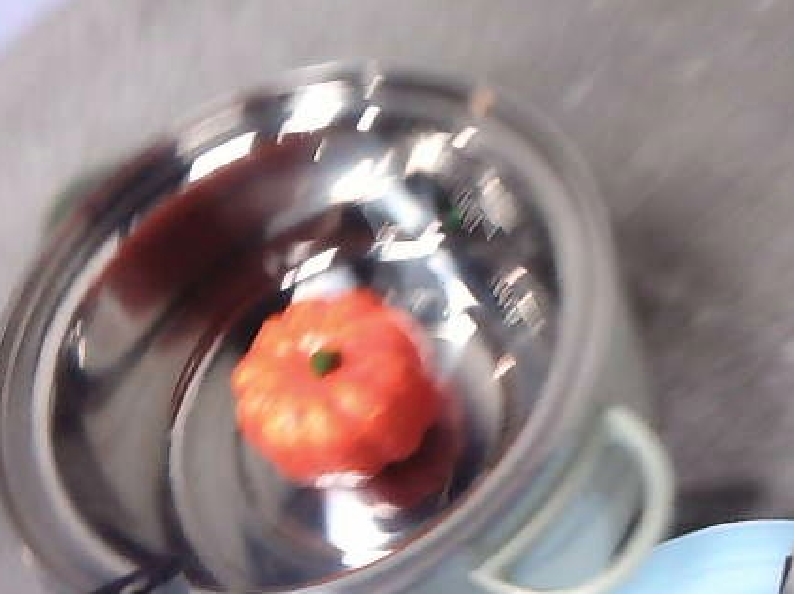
the shiny inner bowl seen at x=390, y=187 or the pumpkin seen at x=335, y=397 in front ... the pumpkin
width of the pumpkin seen at x=335, y=397 ... 75 mm
real distance the shiny inner bowl seen at x=390, y=187 to the pumpkin seen at x=335, y=397 ... 111 mm
